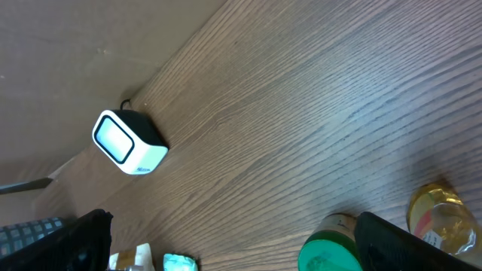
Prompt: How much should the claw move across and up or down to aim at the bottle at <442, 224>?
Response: right 16.7 cm, then down 7.9 cm

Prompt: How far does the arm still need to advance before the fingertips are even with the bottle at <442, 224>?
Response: 7.9 cm

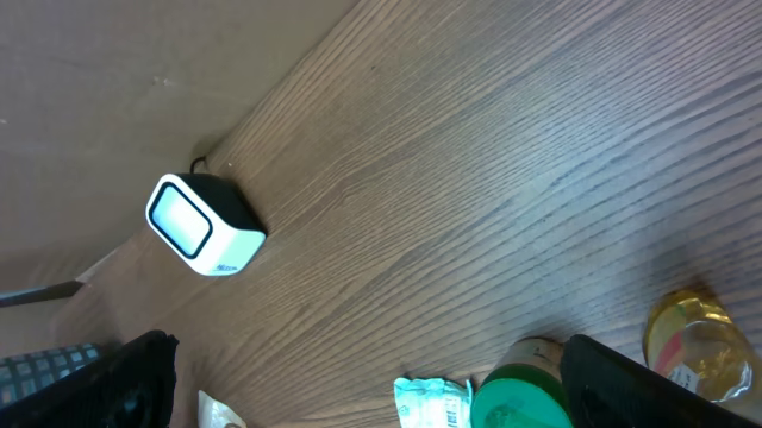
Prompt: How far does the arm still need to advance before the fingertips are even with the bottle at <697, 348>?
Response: 8.4 cm

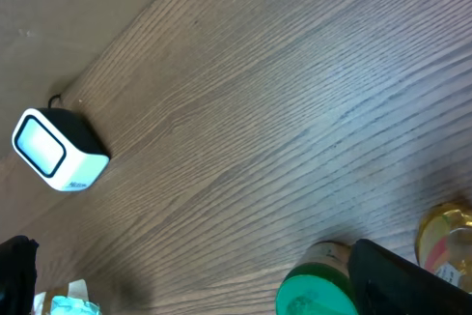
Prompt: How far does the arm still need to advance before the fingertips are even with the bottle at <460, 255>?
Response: 8.0 cm

